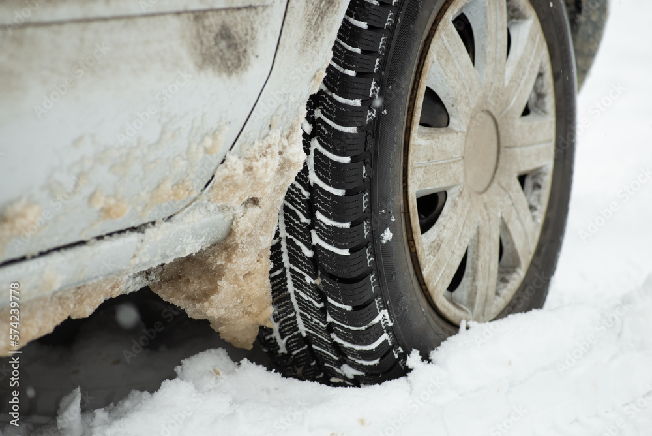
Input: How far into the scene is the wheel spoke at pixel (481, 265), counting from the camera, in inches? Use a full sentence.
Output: From the lens, the wheel spoke at pixel (481, 265) is about 30.5 in away.
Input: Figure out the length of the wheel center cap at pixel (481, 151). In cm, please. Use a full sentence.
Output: Physically, the wheel center cap at pixel (481, 151) is about 9.4 cm in length.
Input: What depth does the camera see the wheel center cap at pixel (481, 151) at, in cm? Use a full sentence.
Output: The wheel center cap at pixel (481, 151) sits 75.9 cm from the camera.
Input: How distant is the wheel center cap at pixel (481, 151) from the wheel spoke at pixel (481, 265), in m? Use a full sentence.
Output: The vector from the wheel spoke at pixel (481, 265) to the wheel center cap at pixel (481, 151) has a length of 0.134 m.
